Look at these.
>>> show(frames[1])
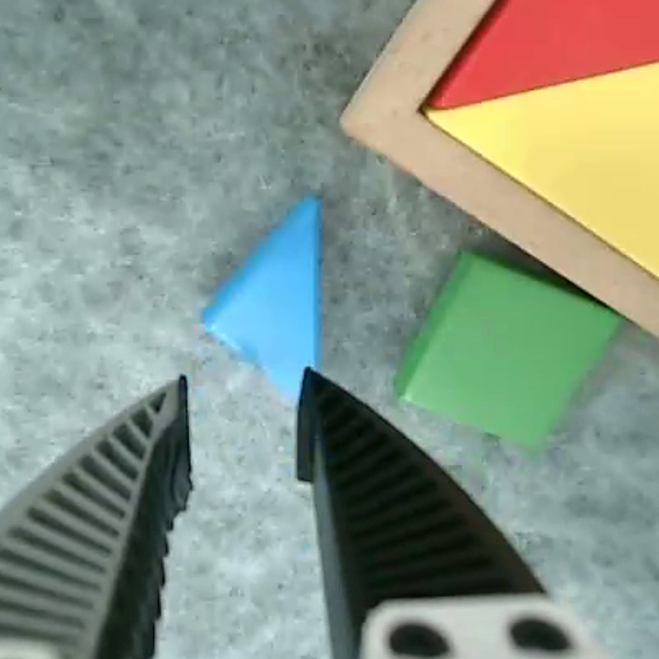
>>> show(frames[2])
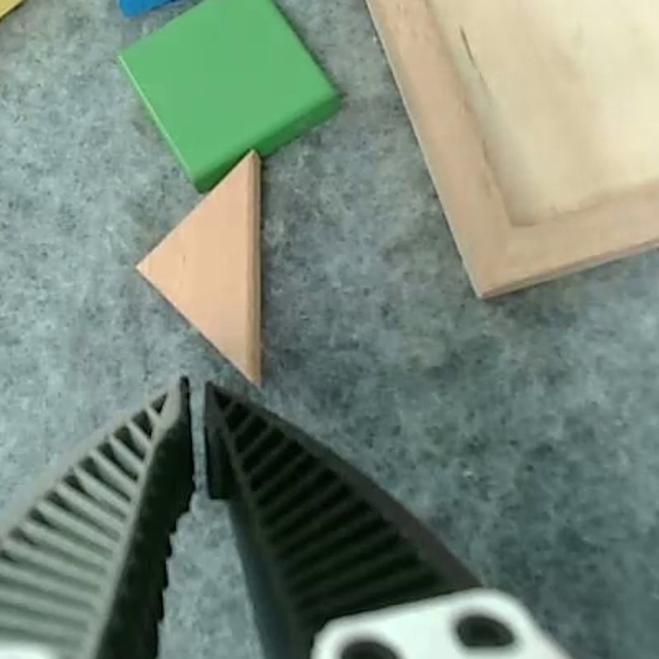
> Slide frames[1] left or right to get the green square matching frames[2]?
left
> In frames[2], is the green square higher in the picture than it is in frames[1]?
yes
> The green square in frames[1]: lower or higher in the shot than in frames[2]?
lower
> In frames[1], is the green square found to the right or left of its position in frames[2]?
right
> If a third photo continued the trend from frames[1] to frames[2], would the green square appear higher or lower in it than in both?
higher
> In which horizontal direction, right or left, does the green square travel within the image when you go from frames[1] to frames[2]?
left
